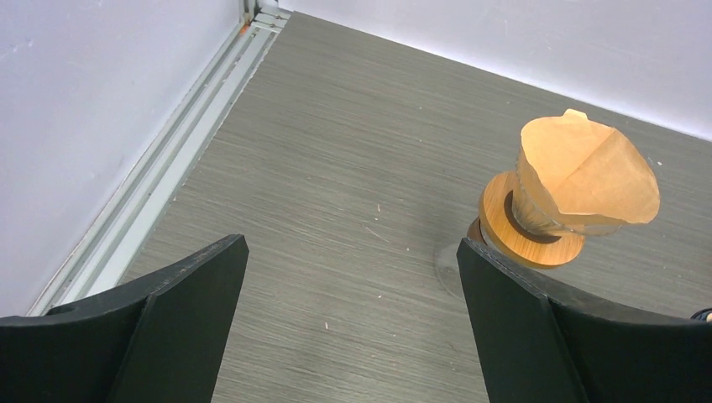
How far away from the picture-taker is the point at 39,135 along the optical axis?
0.338 metres

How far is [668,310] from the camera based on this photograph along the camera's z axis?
47.5cm

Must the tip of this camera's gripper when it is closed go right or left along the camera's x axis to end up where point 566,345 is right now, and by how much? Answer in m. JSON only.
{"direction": "right", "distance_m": 0.045}

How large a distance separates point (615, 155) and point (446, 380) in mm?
270

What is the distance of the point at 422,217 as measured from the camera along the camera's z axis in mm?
485

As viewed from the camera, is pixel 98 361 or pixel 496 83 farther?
pixel 496 83

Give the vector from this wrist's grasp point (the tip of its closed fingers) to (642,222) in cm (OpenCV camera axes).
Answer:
(20.4, -0.4, 10.3)

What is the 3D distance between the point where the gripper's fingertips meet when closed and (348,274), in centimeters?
28.4

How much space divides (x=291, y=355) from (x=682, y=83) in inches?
31.72

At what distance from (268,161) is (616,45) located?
0.625 meters

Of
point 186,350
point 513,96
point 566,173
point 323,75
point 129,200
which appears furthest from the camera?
point 513,96

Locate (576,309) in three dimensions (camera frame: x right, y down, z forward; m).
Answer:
(0.046, 0.022, 0.075)

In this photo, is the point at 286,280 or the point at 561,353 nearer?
the point at 561,353

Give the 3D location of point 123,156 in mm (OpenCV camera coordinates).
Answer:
(-303, -62, 468)

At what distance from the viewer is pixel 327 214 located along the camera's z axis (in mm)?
462

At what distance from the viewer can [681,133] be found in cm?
68.4

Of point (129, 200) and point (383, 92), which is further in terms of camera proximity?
point (383, 92)

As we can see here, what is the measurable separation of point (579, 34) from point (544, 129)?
46.6cm

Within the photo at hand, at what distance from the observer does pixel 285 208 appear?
17.99 inches

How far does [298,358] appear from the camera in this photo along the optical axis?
0.370m

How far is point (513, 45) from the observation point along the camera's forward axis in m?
0.660

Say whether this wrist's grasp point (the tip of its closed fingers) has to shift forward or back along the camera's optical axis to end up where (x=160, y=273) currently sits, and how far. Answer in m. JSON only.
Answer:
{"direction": "back", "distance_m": 0.048}

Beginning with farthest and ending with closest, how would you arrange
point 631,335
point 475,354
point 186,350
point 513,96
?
point 513,96 > point 475,354 > point 186,350 > point 631,335

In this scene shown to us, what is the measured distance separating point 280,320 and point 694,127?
84.7cm

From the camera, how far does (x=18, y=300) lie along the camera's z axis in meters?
0.367

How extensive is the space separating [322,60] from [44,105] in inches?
15.63

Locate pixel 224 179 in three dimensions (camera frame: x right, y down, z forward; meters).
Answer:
(-0.168, -0.032, 0.464)
